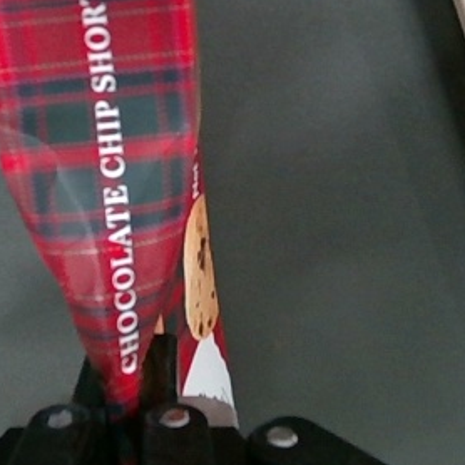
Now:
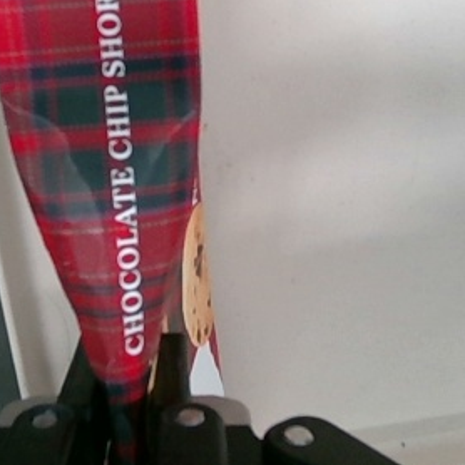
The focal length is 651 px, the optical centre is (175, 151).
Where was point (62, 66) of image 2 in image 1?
moved
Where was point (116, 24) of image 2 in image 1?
moved
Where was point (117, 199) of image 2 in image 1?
moved
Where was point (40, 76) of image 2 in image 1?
moved
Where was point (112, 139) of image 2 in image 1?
moved
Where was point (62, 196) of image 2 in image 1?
moved
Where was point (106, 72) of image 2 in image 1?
moved
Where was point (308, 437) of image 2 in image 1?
on the gripper
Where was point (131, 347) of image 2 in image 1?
moved
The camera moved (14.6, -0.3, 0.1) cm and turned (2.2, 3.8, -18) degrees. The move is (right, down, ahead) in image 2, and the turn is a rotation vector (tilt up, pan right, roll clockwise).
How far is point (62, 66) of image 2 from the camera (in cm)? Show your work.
Same point in image 1: it moved, so can't triangulate
Depth by eye ~ 10.9 cm
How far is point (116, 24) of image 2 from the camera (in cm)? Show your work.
Same point in image 1: it moved, so can't triangulate
Depth by eye ~ 10.7 cm
